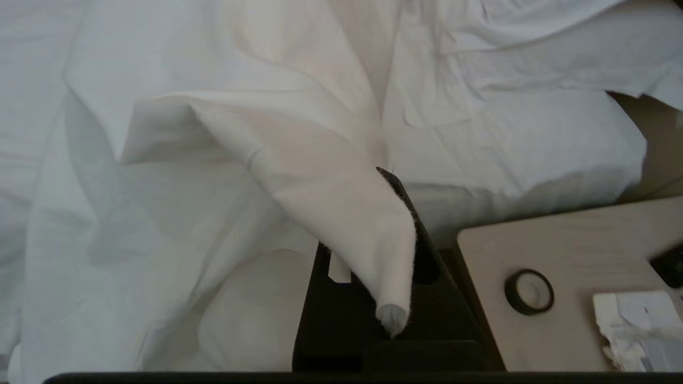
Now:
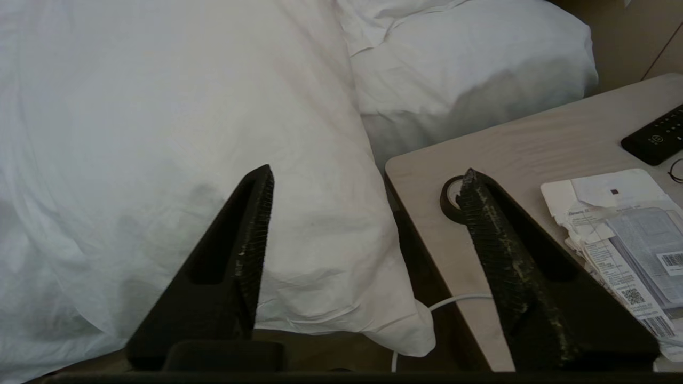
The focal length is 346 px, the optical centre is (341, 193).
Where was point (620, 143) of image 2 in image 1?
[650, 260]
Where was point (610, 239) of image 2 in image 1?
[642, 358]
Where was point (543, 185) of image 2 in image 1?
[594, 296]
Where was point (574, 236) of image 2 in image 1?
[613, 347]
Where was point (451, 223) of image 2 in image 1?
[513, 311]
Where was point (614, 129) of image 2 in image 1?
[645, 244]
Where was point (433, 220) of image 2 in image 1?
[498, 303]
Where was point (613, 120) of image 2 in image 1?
[646, 234]
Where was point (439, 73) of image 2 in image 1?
[522, 160]
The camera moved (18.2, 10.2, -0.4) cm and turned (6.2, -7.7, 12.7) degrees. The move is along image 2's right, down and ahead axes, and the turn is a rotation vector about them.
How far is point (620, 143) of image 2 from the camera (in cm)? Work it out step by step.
Same point in image 1: (650, 260)
Lens distortion: small
Without the rotation = (650, 260) rotated by (-6.2, 7.7, -12.7) degrees = (766, 225)
Parallax in x = 766 - 620 = 146 px
Pixels from centre = 766 - 341 = 425 px
Depth = (focal length × move right - pixels from centre × move ahead) / parallax = (346 × 18.2 - 425 × (-0.4)) / 146 = (6297.2 - (-170)) / 146 = 6467.2 / 146 = 44.3 cm
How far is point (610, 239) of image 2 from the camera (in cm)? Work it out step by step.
Same point in image 1: (642, 358)
Lens distortion: small
Without the rotation = (642, 358) rotated by (-6.2, 7.7, -12.7) degrees = (798, 344)
Parallax in x = 798 - 610 = 188 px
Pixels from centre = 798 - 341 = 457 px
Depth = (focal length × move right - pixels from centre × move ahead) / parallax = (346 × 18.2 - 457 × (-0.4)) / 188 = (6297.2 - (-182.8)) / 188 = 6480 / 188 = 34.5 cm
